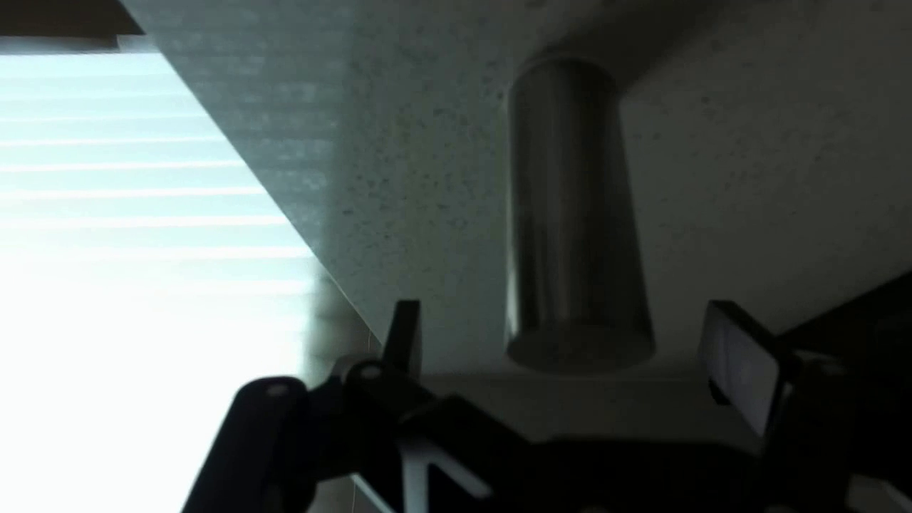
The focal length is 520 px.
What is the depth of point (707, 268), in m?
0.277
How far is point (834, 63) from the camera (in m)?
0.141
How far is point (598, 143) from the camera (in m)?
0.132
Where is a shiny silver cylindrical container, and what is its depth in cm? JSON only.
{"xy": [578, 311], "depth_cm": 11.1}
